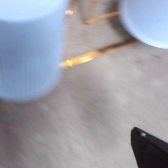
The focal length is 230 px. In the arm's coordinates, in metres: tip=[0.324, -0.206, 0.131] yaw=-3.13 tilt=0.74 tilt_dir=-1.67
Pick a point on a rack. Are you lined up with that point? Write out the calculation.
Rack: pixel (85, 58)
Going straight down, the gripper lands at: (42, 157)
Gap right in the image ≈ 0.051 m
Gap up in the image ≈ 0.115 m
Image right, in the arm's axes = (cos(yaw), sin(yaw)) = (cos(-3.13), sin(-3.13)) = (-1.000, -0.012)
Image up, in the arm's axes = (-sin(yaw), cos(yaw)) = (0.012, -1.000)
Move = gap right × image right + gap up × image up = 0.051 × (-1.000, -0.012) + 0.115 × (0.012, -1.000) = (-0.050, -0.116) m
New position = tip + move = (0.324, -0.206) + (-0.050, -0.116) = (0.274, -0.322) m
Length of the move = √((-0.050)² + (-0.116)²) = 0.126 m
Lined up (within 0.02 m)? 0.126 ≥ 0.02, so no
